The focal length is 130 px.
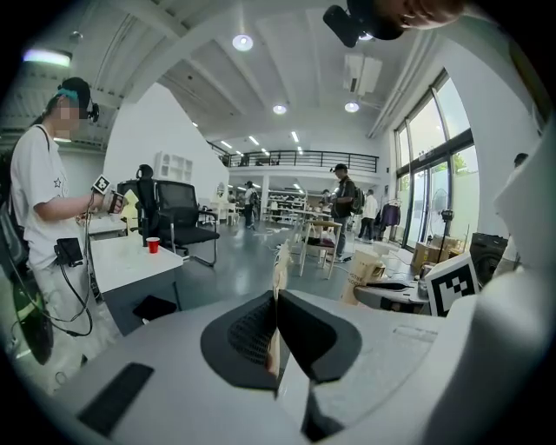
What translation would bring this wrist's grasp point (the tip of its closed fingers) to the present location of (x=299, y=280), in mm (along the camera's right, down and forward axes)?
(248, 602, 1296)

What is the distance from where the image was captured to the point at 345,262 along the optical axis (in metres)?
2.03

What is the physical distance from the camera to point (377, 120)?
3332 mm

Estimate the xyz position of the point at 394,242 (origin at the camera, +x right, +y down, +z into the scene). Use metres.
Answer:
(4.117, 0.675, 3.634)

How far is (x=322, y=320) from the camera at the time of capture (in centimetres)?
6.8

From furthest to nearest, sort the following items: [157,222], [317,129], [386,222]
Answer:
[317,129]
[386,222]
[157,222]

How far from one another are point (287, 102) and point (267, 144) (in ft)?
8.03

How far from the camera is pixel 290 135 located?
587.4 centimetres

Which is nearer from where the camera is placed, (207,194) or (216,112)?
(207,194)

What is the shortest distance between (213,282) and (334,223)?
1373 mm

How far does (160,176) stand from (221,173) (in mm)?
2386

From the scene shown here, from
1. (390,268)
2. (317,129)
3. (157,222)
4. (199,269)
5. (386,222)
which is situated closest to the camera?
(157,222)

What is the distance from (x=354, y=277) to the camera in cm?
21.8

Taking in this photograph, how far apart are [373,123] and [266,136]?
17.047 ft

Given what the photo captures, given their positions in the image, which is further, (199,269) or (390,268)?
(390,268)

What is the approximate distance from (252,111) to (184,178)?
5.18 meters

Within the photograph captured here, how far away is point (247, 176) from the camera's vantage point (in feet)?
20.62

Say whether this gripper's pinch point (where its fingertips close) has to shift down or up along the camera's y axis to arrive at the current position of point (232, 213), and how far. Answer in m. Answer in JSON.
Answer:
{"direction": "up", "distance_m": 0.401}

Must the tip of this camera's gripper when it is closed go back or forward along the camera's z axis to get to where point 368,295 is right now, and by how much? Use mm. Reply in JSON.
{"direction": "forward", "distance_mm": 57}

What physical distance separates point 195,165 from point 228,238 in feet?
7.96

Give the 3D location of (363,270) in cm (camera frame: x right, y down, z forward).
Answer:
(15.9, 8.8, 20.7)

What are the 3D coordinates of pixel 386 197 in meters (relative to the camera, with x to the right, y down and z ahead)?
(3.953, -0.907, 3.888)

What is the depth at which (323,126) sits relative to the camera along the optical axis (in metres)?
4.96

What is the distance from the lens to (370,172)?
446.0 centimetres

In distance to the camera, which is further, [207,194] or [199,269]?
[207,194]

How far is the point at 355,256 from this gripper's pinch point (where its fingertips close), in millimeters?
187

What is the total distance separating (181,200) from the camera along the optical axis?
4.333 ft
